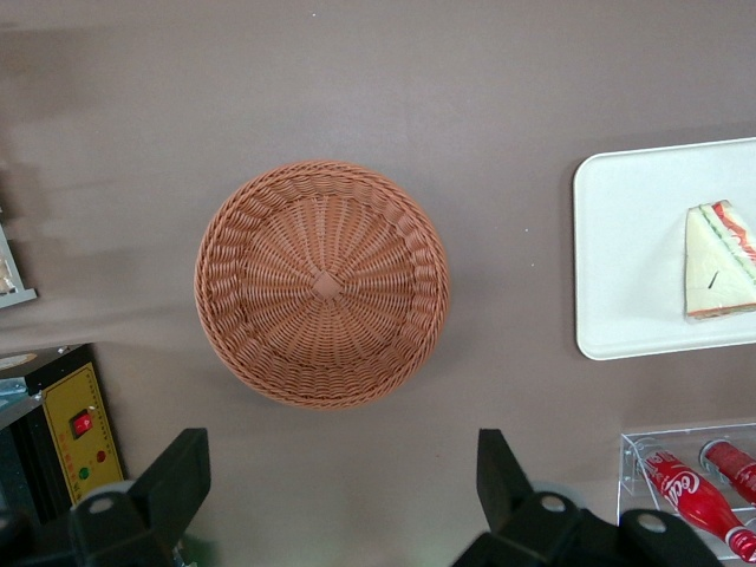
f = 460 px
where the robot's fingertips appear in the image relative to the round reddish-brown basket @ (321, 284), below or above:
below
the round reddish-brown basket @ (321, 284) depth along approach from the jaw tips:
40.9cm
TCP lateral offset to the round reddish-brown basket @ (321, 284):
5.9cm left
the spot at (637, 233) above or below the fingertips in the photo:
above
